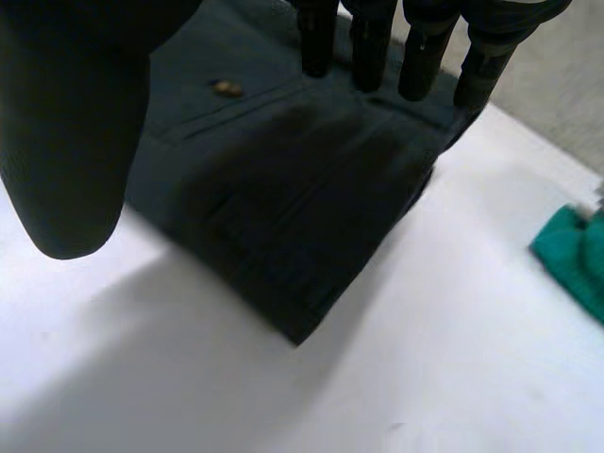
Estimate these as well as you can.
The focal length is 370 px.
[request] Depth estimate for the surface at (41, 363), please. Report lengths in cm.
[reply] 12.0 cm
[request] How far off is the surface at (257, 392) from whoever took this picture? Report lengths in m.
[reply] 0.140 m
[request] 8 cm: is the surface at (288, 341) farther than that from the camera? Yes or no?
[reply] yes
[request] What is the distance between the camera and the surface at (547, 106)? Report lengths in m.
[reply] 0.553 m
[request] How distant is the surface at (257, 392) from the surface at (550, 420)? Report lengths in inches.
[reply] 6.1 in
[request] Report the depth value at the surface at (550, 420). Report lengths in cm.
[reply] 18.7 cm
